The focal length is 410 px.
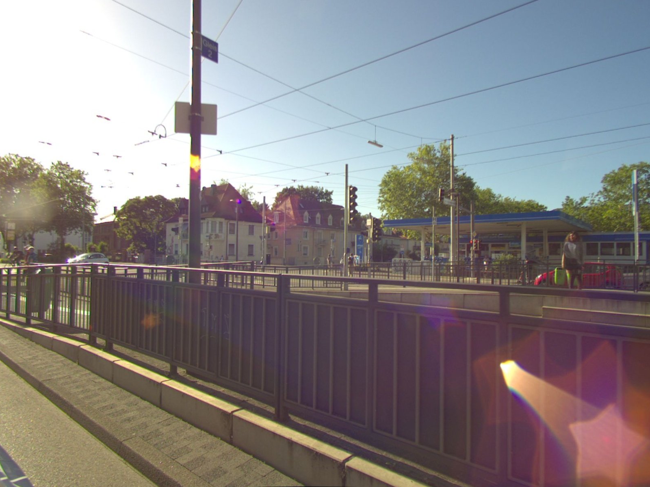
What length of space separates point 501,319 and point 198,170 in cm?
834

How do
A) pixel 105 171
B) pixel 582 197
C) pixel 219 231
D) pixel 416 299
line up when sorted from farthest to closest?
pixel 582 197
pixel 219 231
pixel 105 171
pixel 416 299

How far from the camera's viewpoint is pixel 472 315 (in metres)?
10.2

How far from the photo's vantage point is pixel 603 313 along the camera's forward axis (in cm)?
950

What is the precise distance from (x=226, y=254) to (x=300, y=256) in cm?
1718

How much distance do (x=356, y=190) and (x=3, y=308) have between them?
10628mm

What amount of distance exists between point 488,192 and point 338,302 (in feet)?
216

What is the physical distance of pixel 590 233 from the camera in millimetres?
45093

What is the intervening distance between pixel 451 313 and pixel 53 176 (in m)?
75.2

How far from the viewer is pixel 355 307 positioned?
457 inches

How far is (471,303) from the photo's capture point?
454 inches

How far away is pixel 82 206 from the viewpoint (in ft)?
231

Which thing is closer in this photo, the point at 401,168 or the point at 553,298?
the point at 553,298

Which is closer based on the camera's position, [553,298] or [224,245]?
[553,298]

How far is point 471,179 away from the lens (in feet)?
183

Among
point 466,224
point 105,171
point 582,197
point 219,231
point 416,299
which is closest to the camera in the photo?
point 416,299

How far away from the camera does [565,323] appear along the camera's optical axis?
30.7 feet

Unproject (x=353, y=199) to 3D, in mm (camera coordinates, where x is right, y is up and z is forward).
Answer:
(1021, 1542, 14631)

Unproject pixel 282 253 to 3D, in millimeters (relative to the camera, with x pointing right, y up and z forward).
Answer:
(-8246, -1783, 78587)

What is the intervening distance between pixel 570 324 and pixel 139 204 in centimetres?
7797

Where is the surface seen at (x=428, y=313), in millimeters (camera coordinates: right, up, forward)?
(2651, -1747, 10568)

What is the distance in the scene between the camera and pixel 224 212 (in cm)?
6476

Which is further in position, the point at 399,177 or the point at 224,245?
the point at 224,245
